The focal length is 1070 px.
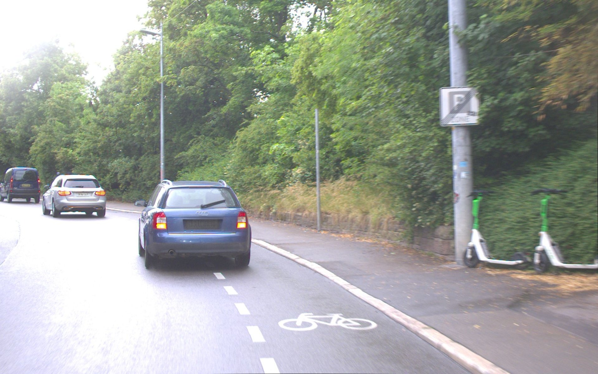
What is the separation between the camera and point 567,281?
13.6 meters

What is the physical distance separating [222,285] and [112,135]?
44.8 m

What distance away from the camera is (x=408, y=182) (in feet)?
69.0

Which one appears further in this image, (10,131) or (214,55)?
(10,131)

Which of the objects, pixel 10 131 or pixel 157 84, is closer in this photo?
pixel 157 84

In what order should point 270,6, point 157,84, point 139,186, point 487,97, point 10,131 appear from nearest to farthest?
point 487,97, point 270,6, point 157,84, point 139,186, point 10,131

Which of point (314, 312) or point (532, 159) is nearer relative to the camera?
point (314, 312)

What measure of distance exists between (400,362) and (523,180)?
801 centimetres

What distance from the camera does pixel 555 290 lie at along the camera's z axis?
12.6 m

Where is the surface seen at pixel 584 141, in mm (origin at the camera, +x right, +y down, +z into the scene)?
(4535, -657, 16819)

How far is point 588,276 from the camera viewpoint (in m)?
14.0

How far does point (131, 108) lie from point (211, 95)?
7.88 m

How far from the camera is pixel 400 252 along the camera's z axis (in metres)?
19.1

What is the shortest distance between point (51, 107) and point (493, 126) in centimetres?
5134

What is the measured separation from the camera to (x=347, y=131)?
3058 cm

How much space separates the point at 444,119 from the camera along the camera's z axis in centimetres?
1746

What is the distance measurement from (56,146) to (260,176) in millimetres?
33862

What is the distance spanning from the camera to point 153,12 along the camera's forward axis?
55902 millimetres

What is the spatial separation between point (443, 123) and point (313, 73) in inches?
466

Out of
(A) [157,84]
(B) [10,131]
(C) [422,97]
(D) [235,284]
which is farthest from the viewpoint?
(B) [10,131]

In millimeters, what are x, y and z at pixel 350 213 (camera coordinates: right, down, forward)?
(1243, 703, 24842)

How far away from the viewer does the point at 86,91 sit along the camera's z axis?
65523mm

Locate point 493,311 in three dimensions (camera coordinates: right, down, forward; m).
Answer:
(2.07, 1.35, 11.26)
